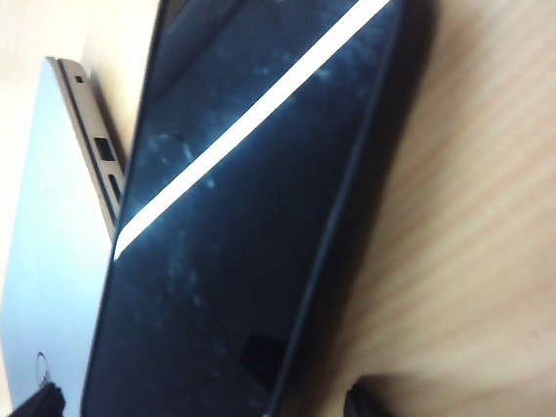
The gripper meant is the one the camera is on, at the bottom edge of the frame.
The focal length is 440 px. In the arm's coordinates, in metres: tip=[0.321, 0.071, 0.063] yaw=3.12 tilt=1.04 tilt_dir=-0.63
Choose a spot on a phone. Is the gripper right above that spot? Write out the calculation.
Phone: pixel (252, 219)
Going straight down, the gripper lands at: (249, 389)
Error right in the picture ≈ 0.000 m
Error up in the picture ≈ 0.039 m
Picture right, in the arm's axes = (cos(yaw), sin(yaw)) = (cos(3.12), sin(3.12)) = (-1.000, 0.022)
Picture up, in the arm's axes = (-sin(yaw), cos(yaw)) = (-0.022, -1.000)
Move = error right × picture right + error up × picture up = 0.000 × (-1.000, 0.022) + 0.039 × (-0.022, -1.000) = (-0.001, -0.039) m
New position = tip + move = (0.321, 0.071) + (-0.001, -0.039) = (0.320, 0.032) m
Distance to move = √((-0.001)² + (-0.039)²) = 0.039 m
Lined up (within 0.02 m)? 0.039 ≥ 0.02, so no
